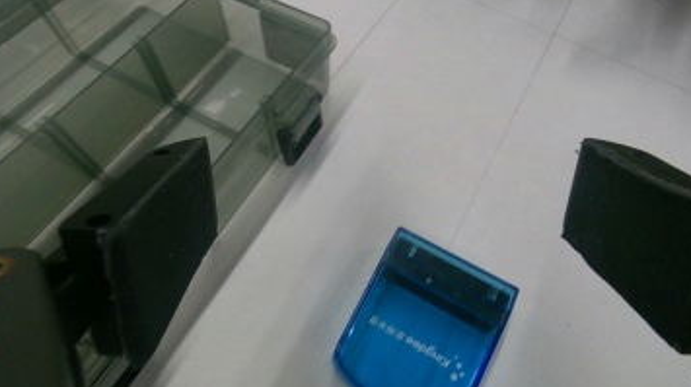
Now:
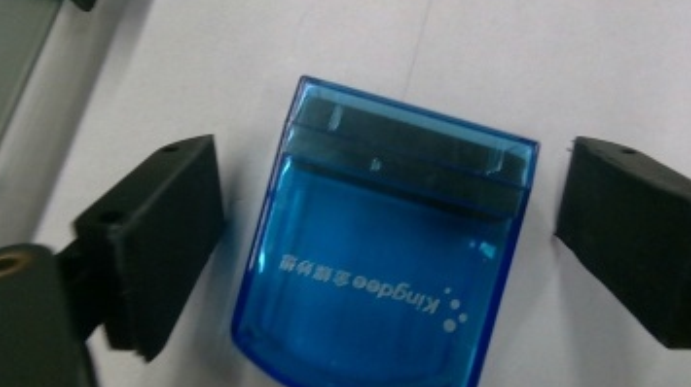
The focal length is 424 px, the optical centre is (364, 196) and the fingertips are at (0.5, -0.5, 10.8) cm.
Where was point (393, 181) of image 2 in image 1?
[437, 290]
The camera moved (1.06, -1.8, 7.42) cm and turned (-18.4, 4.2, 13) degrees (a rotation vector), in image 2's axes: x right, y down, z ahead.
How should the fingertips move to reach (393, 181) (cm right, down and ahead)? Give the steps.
In image 1: (437, 290)
Lens distortion: small
Corrected for the turn = (437, 290) rotated by (18.4, -4.2, -13) degrees = (408, 138)
Disparity in y = 138 − 181 = -43 px
Pixels from centre = 138 − 196 = -58 px
Depth = (focal length × move down − pixels from centre × move ahead) / disparity = (424 × (-1.8) − (-58) × 7.42) / (-43) = (-763.2 − (-430.36)) / (-43) = -332.84 / (-43) = 7.7 cm
Right of the camera = (x − centre x) × depth / focal length = (393 − 364) × 7.7 / 424 = 0.5 cm
Down from the camera = (y − centre y) × depth / focal length = (181 − 196) × 7.7 / 424 = -0.3 cm
Offset = (right, down, depth) − fingertips = (0.5, -0.3, 7.7) − (0.5, -0.5, 10.8) = (0.0, 0.2, -3.1) cm
Between the fingers? maybe
